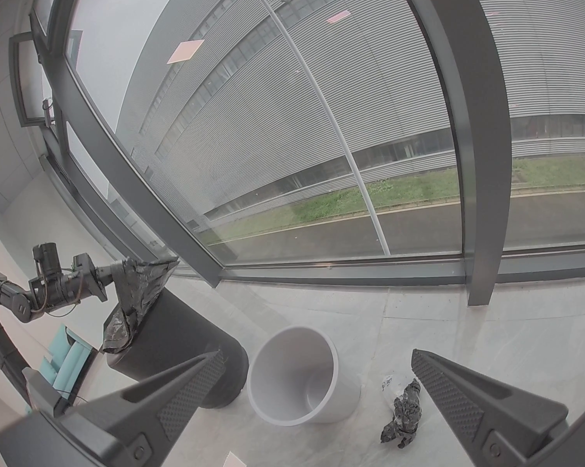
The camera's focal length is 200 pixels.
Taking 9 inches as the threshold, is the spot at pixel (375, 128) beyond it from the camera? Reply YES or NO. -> YES
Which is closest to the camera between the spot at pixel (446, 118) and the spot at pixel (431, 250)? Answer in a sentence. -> Between the spot at pixel (446, 118) and the spot at pixel (431, 250), the lens is nearest to the spot at pixel (446, 118).
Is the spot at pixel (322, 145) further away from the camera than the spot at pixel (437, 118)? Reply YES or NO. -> YES
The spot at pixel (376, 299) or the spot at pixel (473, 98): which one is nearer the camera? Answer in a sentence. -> Of the spot at pixel (473, 98) and the spot at pixel (376, 299), the one nearer the lens is the spot at pixel (473, 98).
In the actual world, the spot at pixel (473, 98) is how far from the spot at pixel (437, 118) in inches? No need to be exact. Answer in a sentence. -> A straight line from the spot at pixel (473, 98) to the spot at pixel (437, 118) would be 7 inches long.
